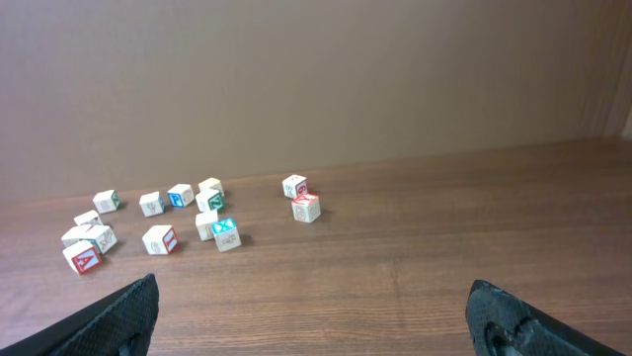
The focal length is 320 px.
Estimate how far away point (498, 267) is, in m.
0.339
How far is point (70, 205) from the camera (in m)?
0.641
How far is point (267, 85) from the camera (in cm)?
57.0
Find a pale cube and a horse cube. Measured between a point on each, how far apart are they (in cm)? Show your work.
Pale cube: pixel (207, 218), depth: about 46.1 cm
Horse cube: pixel (224, 227), depth: about 42.6 cm
Offset across the image: about 3.5 cm
Depth offset = 46.1 - 42.6 = 3.5 cm
Distance = sqrt(offset across the image^2 + depth offset^2) = sqrt(3.5^2 + 3.5^2) = 4.9 cm
